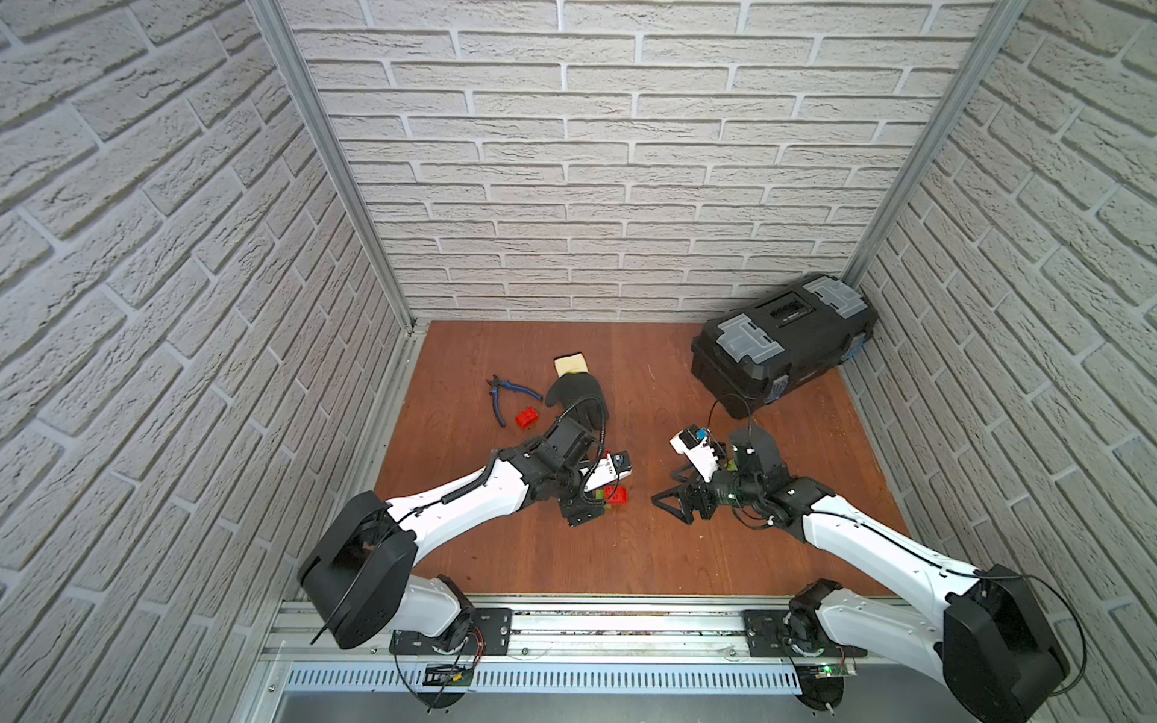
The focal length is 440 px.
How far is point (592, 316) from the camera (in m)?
1.259
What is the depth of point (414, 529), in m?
0.454
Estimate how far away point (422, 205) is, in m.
0.999
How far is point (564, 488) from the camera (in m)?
0.710
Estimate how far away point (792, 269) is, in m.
1.140
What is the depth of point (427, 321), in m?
1.251
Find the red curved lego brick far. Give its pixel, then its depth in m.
(528, 416), 1.014 m
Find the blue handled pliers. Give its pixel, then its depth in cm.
(496, 384), 107.5 cm
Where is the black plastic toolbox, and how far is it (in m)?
(750, 355), 0.925 m
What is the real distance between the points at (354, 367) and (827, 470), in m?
1.092
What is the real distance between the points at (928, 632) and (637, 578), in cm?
44.9
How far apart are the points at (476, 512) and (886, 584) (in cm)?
48.7
